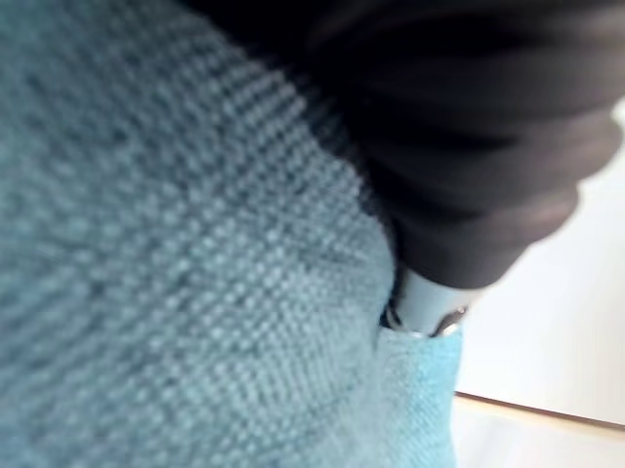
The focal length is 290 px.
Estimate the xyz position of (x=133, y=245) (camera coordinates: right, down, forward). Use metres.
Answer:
(-0.024, 0.000, 0.038)

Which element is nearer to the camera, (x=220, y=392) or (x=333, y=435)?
(x=220, y=392)

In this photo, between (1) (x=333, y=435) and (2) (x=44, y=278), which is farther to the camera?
(1) (x=333, y=435)

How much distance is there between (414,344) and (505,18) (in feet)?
0.262

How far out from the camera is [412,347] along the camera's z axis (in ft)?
0.291

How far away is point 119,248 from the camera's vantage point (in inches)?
1.46

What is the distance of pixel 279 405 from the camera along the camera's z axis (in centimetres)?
4.9

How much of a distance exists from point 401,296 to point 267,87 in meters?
0.059

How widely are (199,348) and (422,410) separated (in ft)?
0.265

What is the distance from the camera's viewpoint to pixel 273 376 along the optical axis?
0.156 ft

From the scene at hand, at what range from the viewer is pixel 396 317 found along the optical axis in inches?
3.34

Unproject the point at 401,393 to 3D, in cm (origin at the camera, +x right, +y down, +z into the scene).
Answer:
(2.4, 4.4, 8.7)

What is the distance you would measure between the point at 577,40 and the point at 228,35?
44 mm

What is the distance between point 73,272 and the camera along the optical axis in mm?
35

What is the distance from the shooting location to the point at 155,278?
3.9 cm

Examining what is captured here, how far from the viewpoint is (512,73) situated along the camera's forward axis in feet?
0.117

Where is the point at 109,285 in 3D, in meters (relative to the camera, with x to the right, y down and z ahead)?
(-0.026, 0.005, 0.037)

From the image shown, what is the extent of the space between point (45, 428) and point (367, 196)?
5.8 centimetres

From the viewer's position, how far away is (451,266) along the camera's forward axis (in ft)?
0.212

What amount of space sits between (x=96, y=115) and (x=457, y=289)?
0.243 feet

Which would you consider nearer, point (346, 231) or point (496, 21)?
point (496, 21)
